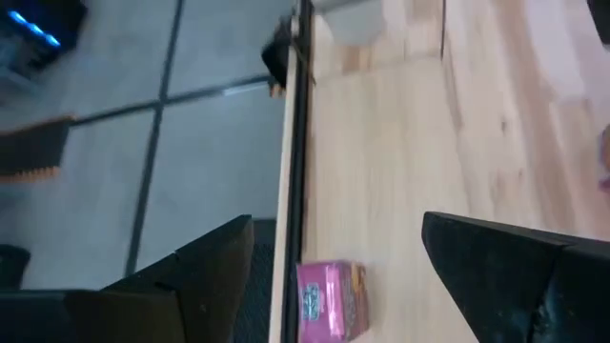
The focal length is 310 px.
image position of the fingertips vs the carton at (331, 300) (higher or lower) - higher
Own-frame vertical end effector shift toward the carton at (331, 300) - down
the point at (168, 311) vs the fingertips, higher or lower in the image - lower
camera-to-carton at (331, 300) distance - 284 mm
